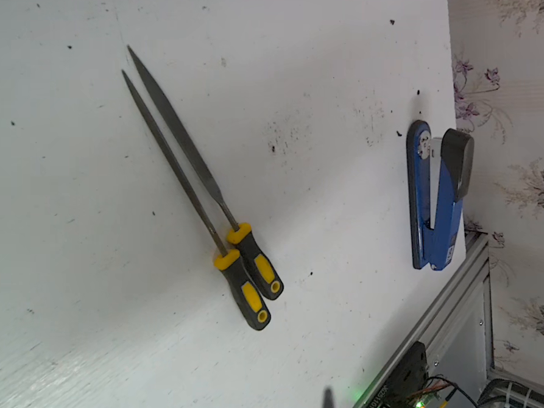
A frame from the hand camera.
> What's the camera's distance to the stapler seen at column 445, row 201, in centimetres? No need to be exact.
Close to 41 centimetres.
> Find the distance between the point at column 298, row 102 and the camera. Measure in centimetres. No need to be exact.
About 31 centimetres from the camera.
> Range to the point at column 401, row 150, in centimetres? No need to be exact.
41 centimetres from the camera.
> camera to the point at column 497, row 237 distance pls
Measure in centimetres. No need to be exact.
59 centimetres.
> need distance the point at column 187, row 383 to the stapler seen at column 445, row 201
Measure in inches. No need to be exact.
Best guess: 11 inches.
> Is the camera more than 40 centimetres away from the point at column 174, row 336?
nope
